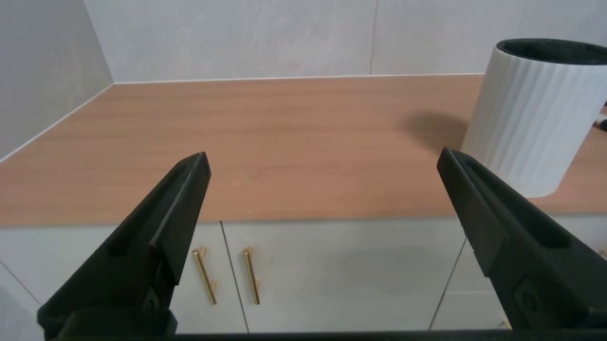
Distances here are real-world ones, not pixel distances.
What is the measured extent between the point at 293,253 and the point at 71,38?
2.468 ft

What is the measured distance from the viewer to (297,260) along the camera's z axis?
538 mm

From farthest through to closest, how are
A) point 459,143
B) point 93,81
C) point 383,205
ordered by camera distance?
point 93,81
point 459,143
point 383,205

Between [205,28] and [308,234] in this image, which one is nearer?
[308,234]

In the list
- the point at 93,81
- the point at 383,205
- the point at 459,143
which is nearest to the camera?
the point at 383,205

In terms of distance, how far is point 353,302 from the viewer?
0.635 meters

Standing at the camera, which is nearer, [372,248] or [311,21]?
[372,248]

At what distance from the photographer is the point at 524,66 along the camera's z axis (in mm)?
382

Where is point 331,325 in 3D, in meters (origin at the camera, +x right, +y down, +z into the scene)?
(0.063, 0.337, 0.693)

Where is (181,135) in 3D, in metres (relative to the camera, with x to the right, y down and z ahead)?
(-0.252, -0.081, 0.647)

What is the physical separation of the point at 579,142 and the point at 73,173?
0.782 metres

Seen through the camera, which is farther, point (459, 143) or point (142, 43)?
point (142, 43)

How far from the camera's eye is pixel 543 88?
0.377 meters

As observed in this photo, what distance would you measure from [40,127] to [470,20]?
110.5cm

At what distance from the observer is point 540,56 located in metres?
0.432

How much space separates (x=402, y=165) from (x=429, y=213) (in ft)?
0.365

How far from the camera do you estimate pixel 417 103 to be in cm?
76.1

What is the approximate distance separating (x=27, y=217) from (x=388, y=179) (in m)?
0.550

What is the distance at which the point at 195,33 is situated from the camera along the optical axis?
0.868 m

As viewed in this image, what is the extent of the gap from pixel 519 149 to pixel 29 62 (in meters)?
0.919

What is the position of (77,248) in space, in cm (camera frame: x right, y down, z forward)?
(-37.6, 12.3, 51.4)

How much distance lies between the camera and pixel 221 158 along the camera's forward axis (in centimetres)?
56.8

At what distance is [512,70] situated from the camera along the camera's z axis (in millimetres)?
397
